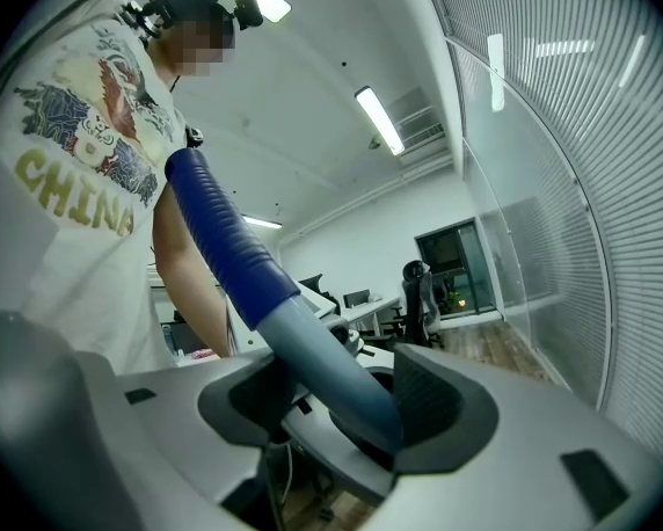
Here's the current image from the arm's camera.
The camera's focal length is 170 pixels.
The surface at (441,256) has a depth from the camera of 10.6 ft.
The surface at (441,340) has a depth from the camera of 7.8 ft.
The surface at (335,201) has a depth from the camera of 14.0 ft.
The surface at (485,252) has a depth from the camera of 8.8 ft.
